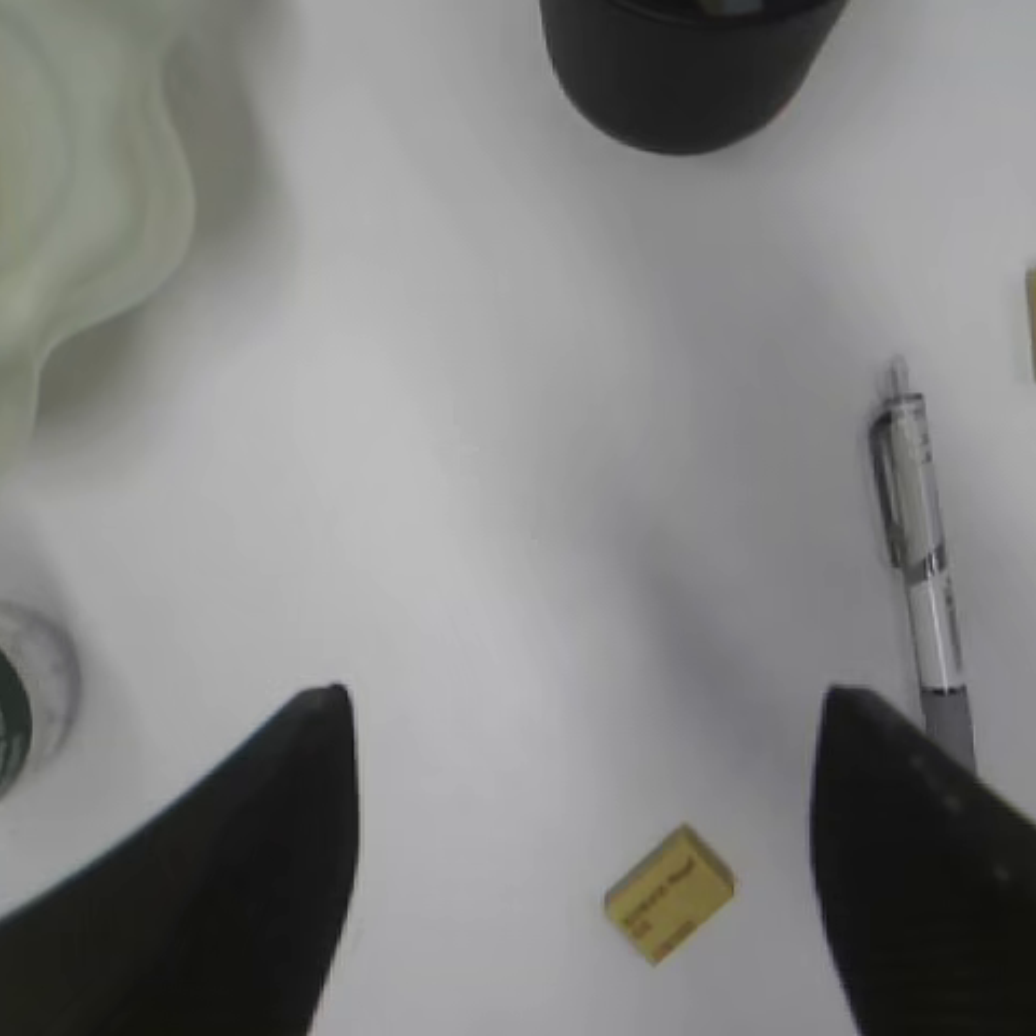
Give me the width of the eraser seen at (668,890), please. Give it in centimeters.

2 cm

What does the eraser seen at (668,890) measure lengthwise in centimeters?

3 cm

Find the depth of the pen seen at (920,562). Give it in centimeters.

29 cm

